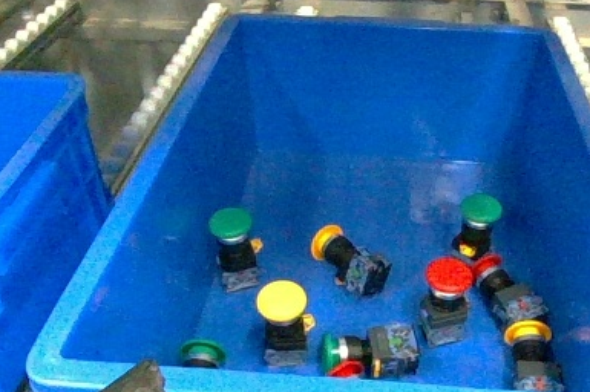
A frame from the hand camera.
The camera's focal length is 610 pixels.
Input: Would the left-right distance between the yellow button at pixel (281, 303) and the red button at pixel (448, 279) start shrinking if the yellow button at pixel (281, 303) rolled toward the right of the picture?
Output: yes
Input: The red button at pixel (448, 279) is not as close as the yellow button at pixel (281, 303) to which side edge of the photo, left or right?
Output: left
